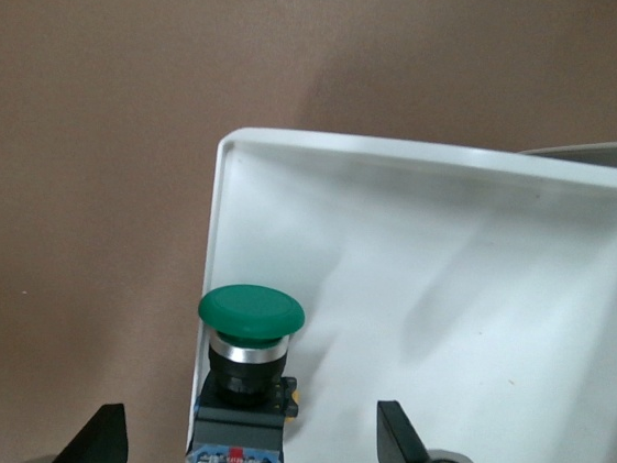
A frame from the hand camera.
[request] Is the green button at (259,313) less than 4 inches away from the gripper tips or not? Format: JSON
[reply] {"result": true}
